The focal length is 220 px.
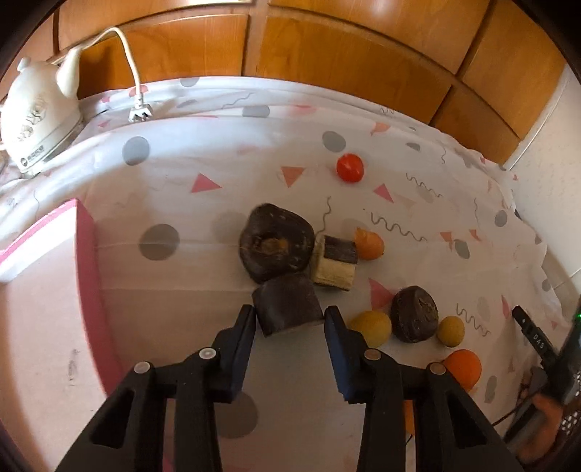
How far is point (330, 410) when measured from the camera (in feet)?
0.355

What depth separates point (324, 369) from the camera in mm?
122

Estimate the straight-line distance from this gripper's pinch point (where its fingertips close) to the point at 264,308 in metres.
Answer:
0.023

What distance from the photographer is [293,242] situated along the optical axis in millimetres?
132

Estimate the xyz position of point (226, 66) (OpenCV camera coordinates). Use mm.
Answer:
(-99, -295, 249)

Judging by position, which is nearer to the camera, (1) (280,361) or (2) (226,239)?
(1) (280,361)

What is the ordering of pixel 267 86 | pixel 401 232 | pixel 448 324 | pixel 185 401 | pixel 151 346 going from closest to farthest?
1. pixel 185 401
2. pixel 151 346
3. pixel 448 324
4. pixel 401 232
5. pixel 267 86

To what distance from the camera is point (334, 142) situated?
240 mm

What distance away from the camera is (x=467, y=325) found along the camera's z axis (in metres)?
0.160

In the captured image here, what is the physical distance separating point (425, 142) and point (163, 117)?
1.262 feet

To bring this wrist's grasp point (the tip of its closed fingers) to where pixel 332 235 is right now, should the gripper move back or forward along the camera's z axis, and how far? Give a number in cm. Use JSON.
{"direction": "forward", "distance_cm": 4.8}

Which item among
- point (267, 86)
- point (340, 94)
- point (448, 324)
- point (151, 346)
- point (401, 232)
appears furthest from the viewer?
point (340, 94)

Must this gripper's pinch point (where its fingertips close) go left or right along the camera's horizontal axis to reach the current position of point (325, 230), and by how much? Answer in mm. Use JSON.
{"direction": "right", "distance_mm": 30}

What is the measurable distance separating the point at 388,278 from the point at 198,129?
0.745 ft

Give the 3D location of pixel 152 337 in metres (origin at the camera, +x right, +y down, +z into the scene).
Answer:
(-0.081, 0.050, 0.108)

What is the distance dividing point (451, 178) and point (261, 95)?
30.9cm

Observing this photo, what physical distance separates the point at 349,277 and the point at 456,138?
0.524m

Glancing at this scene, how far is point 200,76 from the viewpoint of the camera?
25.1 cm

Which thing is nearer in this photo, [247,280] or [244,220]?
[247,280]

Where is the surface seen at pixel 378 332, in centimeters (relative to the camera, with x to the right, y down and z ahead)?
(5.5, 4.9, 12.4)

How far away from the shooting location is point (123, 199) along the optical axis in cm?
14.9

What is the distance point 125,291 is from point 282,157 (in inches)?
7.38

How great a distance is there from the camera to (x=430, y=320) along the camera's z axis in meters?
0.133

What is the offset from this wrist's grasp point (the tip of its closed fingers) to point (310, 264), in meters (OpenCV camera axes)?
(0.014, -0.027, 0.017)

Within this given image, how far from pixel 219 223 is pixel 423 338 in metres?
0.172

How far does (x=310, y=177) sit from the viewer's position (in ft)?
0.683

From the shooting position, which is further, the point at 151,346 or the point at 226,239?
the point at 226,239
